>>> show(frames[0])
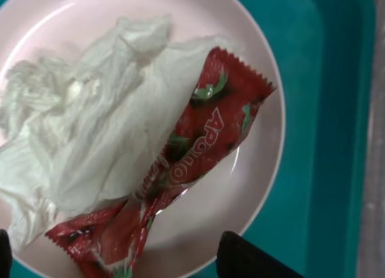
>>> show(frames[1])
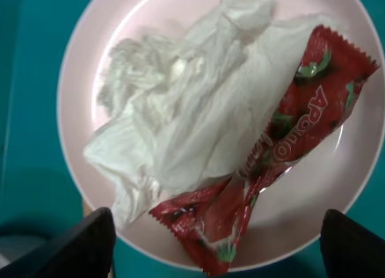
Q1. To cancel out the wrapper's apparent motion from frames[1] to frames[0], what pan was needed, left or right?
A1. left

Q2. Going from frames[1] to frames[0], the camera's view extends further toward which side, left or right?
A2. right

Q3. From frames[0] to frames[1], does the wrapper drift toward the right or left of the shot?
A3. right

